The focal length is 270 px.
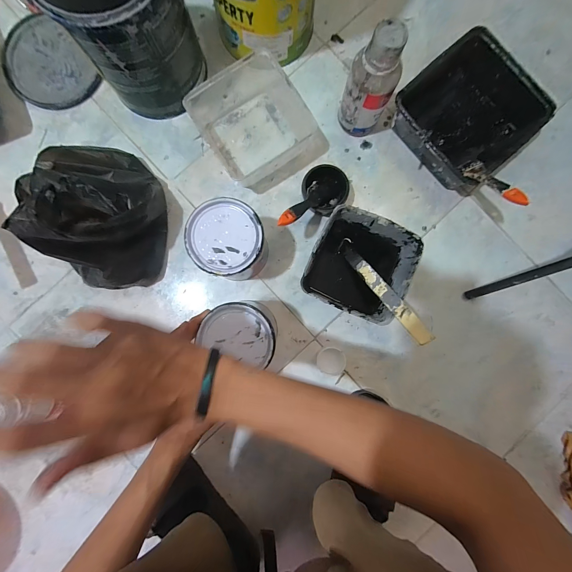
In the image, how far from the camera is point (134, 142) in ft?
1.66

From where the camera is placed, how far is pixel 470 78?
0.51m

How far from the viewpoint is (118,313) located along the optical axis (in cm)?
49.8

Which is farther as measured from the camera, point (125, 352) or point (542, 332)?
point (542, 332)

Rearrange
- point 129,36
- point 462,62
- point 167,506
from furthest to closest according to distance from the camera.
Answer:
point 462,62
point 167,506
point 129,36

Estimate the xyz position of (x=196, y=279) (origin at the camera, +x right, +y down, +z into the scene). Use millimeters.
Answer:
(-165, -12, 502)

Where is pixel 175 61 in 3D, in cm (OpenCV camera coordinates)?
(-16.8, -34.3, 41.8)

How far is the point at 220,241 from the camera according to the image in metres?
0.38

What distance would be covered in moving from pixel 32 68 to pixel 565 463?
1190 mm

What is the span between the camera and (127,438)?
211 mm

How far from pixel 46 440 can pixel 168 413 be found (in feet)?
0.25

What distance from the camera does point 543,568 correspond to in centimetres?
17.2

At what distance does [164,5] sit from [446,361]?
27.04 inches

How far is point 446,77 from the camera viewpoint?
504mm

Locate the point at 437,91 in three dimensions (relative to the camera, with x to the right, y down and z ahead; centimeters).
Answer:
(28.3, -36.4, 51.3)

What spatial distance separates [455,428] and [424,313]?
0.686ft

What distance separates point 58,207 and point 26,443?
35.3cm

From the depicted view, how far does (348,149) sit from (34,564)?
3.079 feet

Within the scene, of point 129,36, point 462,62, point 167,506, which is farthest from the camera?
point 462,62

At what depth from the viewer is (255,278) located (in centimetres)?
50.1

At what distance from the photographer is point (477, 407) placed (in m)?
0.50

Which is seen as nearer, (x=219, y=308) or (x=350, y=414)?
(x=350, y=414)

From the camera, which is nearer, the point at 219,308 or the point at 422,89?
the point at 219,308
